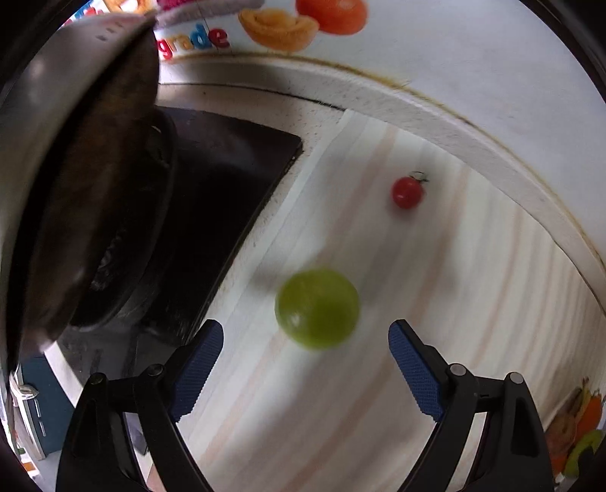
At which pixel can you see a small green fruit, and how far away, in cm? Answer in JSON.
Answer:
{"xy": [317, 309], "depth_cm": 14.3}

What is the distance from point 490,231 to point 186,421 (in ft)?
1.210

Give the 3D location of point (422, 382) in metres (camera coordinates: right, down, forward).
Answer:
(0.045, 0.048, 0.071)

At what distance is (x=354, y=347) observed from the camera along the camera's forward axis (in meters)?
0.176

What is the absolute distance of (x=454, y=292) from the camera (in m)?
0.177

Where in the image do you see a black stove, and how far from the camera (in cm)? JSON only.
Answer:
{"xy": [212, 211], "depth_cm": 20.4}

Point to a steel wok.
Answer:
[76, 170]

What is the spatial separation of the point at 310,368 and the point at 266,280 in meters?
0.082

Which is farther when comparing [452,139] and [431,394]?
[452,139]

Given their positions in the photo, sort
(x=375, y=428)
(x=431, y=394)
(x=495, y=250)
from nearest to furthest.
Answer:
(x=431, y=394)
(x=375, y=428)
(x=495, y=250)

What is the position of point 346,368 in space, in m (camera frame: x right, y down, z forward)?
(0.035, 0.092, 0.173)

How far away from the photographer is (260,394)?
6.79 inches

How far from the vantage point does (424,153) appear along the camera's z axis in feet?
0.666

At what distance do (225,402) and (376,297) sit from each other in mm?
164

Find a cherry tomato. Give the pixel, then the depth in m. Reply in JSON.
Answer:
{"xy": [406, 192], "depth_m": 0.177}

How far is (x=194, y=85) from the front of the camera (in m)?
0.252

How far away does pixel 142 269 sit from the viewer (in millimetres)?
153

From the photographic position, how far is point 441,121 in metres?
0.174

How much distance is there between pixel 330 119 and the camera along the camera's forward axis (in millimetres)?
216

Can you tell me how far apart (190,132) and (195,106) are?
0.059 meters

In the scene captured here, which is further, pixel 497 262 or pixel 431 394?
pixel 497 262
